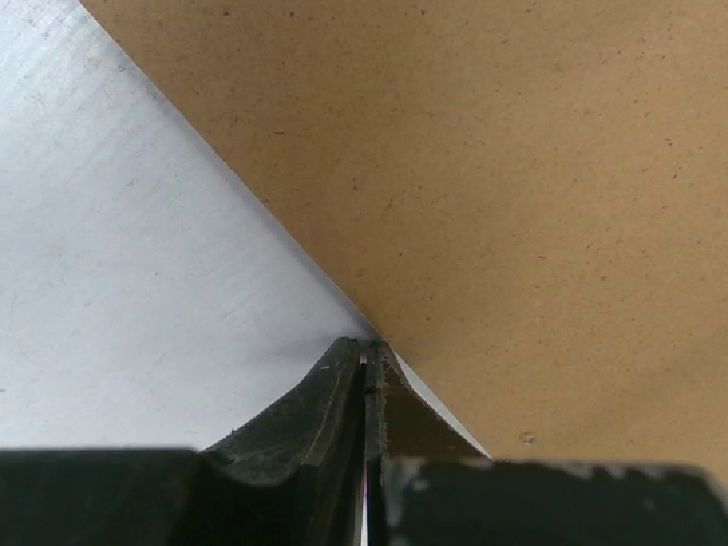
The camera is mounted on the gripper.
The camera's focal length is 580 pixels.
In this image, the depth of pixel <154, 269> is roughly 13cm.
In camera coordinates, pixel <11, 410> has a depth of 15cm.
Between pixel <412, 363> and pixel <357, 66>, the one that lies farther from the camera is pixel <412, 363>.
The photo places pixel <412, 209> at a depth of 13cm.
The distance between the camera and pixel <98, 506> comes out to 3cm.
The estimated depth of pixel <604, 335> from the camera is 14cm.
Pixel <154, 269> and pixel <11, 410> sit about 6cm from each other.
